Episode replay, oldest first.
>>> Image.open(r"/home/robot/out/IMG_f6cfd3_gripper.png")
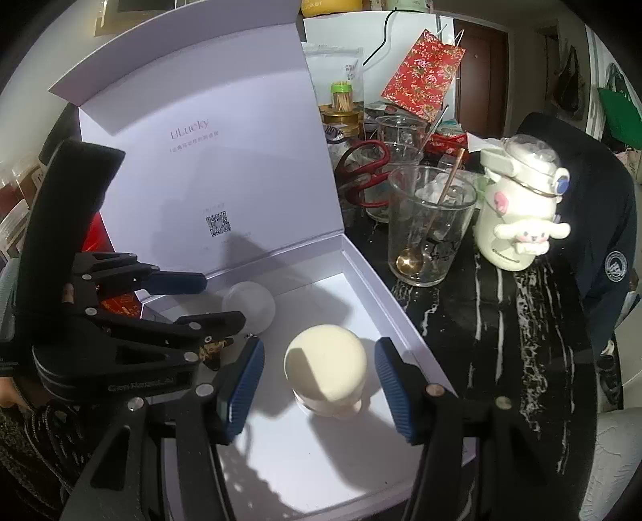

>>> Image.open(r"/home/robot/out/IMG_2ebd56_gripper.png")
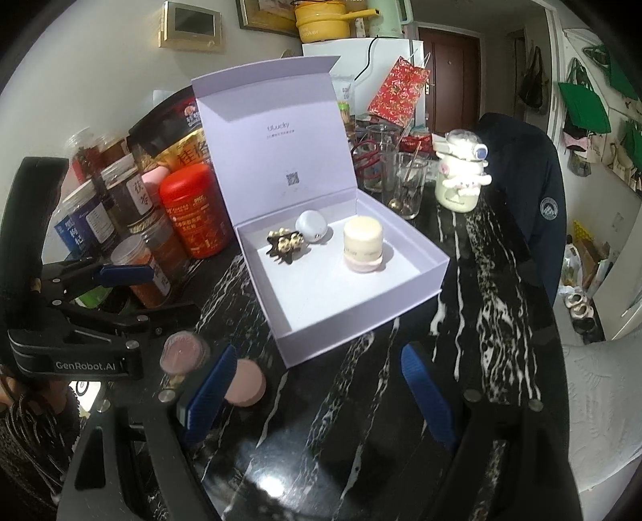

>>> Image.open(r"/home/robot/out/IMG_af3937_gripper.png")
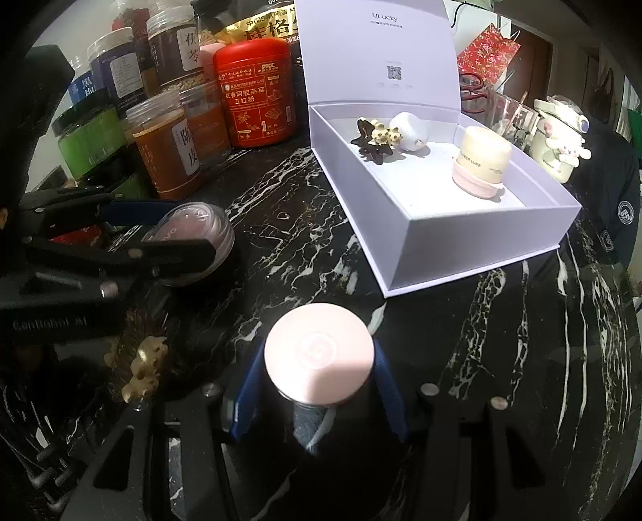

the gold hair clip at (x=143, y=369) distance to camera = 3.3 inches.
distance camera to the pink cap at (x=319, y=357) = 4.1 inches.
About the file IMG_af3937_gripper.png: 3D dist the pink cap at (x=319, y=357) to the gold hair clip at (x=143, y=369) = 3.2 inches.
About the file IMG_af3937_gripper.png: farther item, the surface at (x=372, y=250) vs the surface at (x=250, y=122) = The surface at (x=250, y=122).
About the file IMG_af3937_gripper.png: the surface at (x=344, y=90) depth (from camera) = 8.9 inches.
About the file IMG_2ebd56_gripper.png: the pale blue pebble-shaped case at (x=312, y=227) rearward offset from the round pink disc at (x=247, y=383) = 5.8 inches.
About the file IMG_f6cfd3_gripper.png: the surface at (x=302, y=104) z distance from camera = 6.9 inches.
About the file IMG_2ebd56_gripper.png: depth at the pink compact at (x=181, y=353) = 9.3 inches.
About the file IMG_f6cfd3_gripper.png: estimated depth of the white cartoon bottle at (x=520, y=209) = 7.3 inches.
